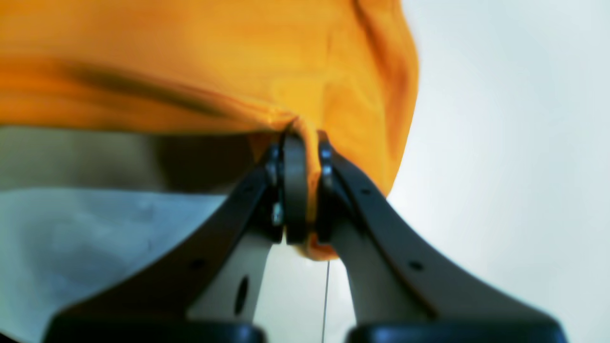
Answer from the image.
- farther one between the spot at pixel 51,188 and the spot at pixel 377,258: The spot at pixel 51,188.
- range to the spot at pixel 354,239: 77 millimetres.
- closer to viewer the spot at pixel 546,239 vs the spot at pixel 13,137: The spot at pixel 13,137.
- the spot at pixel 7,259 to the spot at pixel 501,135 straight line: 410 millimetres.
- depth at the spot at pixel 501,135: 221 millimetres.
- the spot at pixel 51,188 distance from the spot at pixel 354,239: 226 millimetres.
